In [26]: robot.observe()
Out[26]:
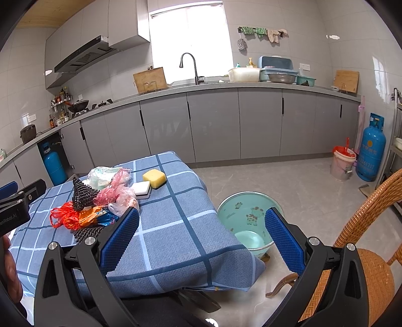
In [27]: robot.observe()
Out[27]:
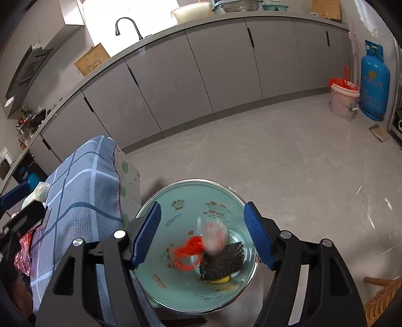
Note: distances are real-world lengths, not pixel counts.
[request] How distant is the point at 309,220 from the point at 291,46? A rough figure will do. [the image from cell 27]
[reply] Between the point at 291,46 and the point at 309,220, the distance is 116 cm.
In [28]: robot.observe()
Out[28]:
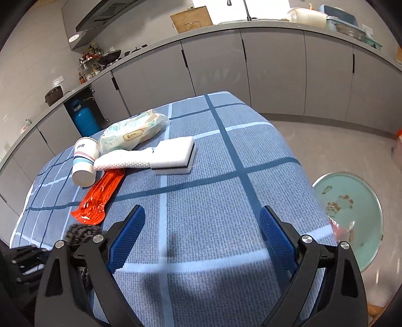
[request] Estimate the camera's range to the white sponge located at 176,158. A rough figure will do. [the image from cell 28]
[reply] The white sponge located at 176,158 has a depth from the camera of 21 cm.
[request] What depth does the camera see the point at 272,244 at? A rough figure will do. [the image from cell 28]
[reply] The point at 272,244 is at a depth of 9 cm.
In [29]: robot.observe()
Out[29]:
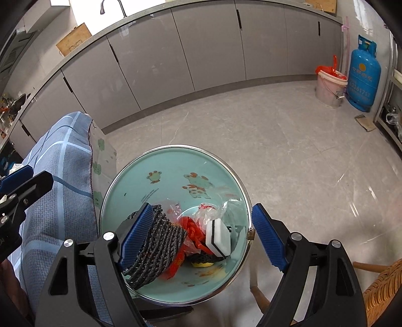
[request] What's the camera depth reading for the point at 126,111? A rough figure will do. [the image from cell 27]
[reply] The distance from the camera to the point at 126,111 is 101 cm.
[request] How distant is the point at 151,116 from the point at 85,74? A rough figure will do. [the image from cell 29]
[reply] From the point at 85,74 to the point at 151,116 it is 63 cm.
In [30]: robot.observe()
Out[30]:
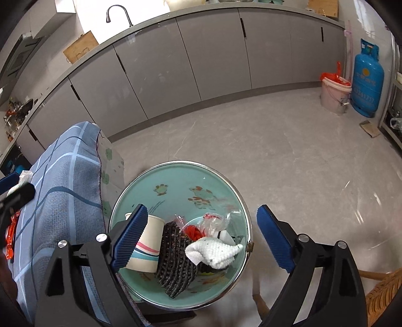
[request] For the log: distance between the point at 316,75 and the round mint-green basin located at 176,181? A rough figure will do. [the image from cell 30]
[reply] The point at 316,75 and the round mint-green basin located at 176,181 sit about 156 cm from each other.
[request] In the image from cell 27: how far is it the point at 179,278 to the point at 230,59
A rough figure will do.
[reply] The straight-line distance between the point at 179,278 and the point at 230,59 is 114 cm.
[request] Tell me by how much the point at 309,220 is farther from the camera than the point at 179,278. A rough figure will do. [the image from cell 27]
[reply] The extra depth of the point at 309,220 over the point at 179,278 is 21 cm.
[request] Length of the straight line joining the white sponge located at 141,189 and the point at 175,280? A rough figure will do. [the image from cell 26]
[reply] The distance separating the white sponge located at 141,189 and the point at 175,280 is roughly 27 cm.
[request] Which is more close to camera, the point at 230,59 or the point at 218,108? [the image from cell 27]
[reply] For the point at 230,59 versus the point at 218,108, closer to the camera is the point at 230,59.
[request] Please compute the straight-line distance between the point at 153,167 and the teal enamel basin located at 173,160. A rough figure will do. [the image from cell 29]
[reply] The segment joining the point at 153,167 and the teal enamel basin located at 173,160 has a length of 4 cm.
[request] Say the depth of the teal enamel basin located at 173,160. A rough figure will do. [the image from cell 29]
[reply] The picture puts the teal enamel basin located at 173,160 at a depth of 25 cm.
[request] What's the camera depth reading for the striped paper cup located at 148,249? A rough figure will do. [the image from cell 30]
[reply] The estimated depth of the striped paper cup located at 148,249 from the camera is 19 cm.
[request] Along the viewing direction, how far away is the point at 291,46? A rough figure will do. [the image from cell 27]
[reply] The camera sees the point at 291,46 at a depth of 75 cm.
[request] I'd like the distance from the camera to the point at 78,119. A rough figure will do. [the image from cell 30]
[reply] In camera coordinates, the point at 78,119 has a depth of 93 cm.
